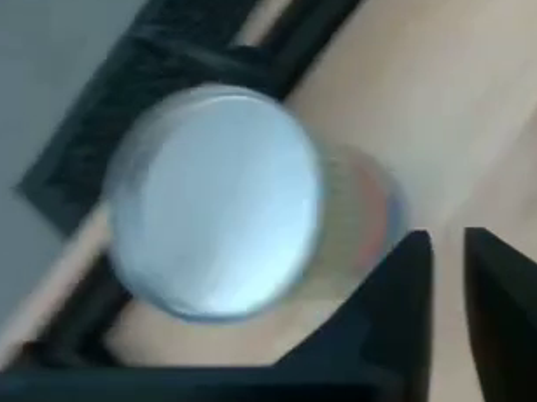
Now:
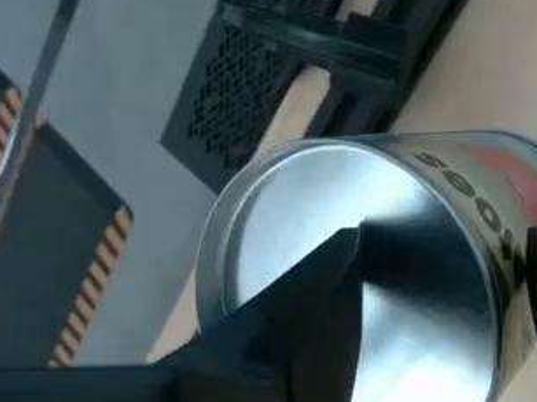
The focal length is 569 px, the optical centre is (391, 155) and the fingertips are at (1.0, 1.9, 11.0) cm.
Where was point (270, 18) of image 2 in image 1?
[176, 37]
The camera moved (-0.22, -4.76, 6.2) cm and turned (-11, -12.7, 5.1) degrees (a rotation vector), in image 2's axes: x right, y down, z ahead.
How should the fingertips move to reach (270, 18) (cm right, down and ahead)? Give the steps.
Same point in image 1: (176, 37)
Lens distortion: small
Without the rotation = (176, 37) rotated by (11, 12.7, -5.1) degrees = (289, -58)
Parallax in y = -58 - 18 = -76 px
Pixels from centre = -58 - 155 = -213 px
Depth = (focal length · move down - pixels from centre · move ahead) / parallax = (569 · (-4.76) - (-213) · 6.2) / (-76) = (-2708.44 - (-1320.6)) / (-76) = -1387.84 / (-76) = 18.3 cm
Right of the camera = (x - centre x) · depth / focal length = (270 - 391) · 18.3 / 569 = -3.9 cm
Down from the camera = (y - centre y) · depth / focal length = (18 - 155) · 18.3 / 569 = -4.4 cm
Offset = (right, down, depth) - fingertips = (-3.9, -4.4, 18.3) - (1.0, 1.9, 11.0) = (-4.9, -6.3, 7.3) cm
Between the fingers? no
